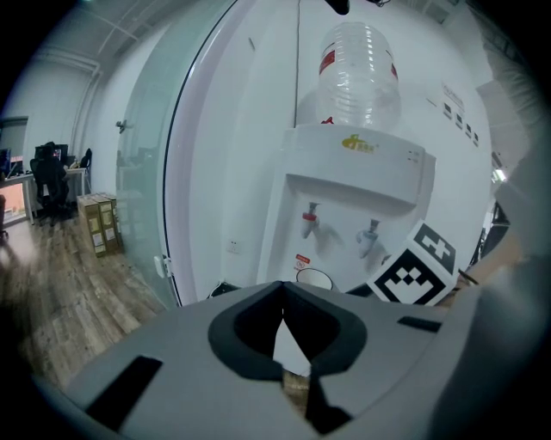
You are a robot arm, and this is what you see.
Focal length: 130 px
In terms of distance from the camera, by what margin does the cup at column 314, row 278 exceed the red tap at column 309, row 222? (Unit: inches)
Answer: The extra depth of the cup at column 314, row 278 over the red tap at column 309, row 222 is 2.1 inches.
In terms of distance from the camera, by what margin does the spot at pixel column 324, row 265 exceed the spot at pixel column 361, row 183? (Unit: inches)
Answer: The extra depth of the spot at pixel column 324, row 265 over the spot at pixel column 361, row 183 is 3.3 inches.
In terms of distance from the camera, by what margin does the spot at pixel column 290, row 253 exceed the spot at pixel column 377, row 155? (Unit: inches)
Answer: The extra depth of the spot at pixel column 290, row 253 over the spot at pixel column 377, row 155 is 5.5 inches.
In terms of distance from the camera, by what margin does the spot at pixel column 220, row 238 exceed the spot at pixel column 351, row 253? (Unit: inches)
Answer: The extra depth of the spot at pixel column 220, row 238 over the spot at pixel column 351, row 253 is 15.1 inches.
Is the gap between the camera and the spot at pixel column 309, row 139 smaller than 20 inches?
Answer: Yes
